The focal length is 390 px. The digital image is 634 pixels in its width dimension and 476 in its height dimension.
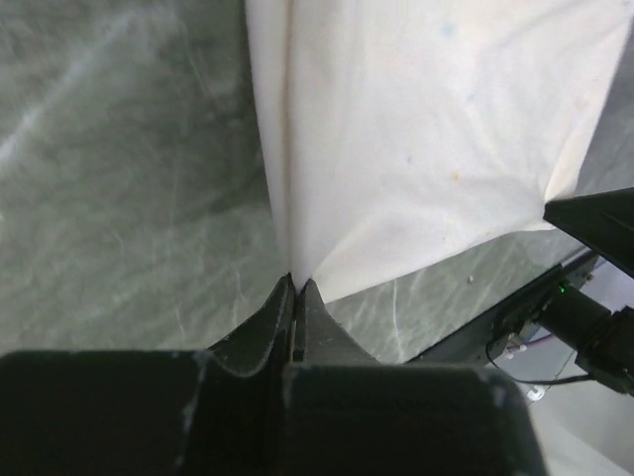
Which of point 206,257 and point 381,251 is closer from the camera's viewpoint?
point 206,257

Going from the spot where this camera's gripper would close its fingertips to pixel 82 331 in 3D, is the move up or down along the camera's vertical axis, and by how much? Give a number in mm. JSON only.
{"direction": "down", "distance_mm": 22}

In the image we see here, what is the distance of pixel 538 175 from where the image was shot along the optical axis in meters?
0.28

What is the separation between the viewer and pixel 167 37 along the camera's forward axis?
0.13m

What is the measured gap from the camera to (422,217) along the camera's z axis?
22.5 centimetres

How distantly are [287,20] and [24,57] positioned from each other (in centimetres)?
8.5

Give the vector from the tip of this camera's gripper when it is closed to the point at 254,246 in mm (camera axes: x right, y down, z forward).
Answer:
(-25, -15, 45)

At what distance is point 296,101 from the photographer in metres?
0.15

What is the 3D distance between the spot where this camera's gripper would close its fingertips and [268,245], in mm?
55

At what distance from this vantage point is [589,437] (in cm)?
99.7

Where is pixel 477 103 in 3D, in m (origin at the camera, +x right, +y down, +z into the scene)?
(0.090, -0.076, 0.214)

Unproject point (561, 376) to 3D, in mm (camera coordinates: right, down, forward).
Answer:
(570, 315, 889)

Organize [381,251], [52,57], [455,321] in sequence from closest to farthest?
1. [52,57]
2. [381,251]
3. [455,321]

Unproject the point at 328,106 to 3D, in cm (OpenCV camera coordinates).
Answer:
(0.5, -5.7, 16.5)

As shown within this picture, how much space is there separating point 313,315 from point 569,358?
0.96 meters

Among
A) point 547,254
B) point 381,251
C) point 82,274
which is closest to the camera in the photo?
point 82,274

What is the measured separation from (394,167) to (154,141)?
4.60 inches

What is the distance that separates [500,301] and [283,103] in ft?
1.22

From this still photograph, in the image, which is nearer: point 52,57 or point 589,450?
point 52,57

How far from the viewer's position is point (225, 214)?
0.17 metres

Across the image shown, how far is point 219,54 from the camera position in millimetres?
138

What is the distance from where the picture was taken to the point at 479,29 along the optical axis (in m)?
0.19

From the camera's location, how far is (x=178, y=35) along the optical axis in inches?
5.04

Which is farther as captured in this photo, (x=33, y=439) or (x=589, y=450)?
(x=589, y=450)

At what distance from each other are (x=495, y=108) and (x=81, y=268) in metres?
0.23

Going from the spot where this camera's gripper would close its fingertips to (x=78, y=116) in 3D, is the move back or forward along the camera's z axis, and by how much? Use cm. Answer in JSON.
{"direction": "back", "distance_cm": 2.5}

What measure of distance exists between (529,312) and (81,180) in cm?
50.5
